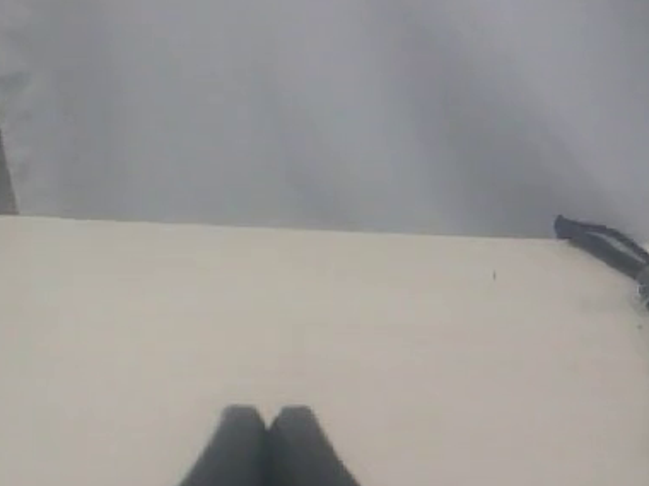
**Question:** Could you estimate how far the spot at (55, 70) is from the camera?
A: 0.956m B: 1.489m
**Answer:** A

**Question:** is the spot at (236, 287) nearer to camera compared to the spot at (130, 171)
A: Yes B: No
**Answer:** A

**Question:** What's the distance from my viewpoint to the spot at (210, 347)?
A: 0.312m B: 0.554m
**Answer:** B

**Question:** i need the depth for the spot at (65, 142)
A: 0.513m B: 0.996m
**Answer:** B

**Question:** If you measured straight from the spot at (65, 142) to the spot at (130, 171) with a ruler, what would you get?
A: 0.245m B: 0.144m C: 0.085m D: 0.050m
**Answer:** C

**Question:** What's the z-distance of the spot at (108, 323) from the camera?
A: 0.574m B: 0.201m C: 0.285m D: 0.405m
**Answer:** A

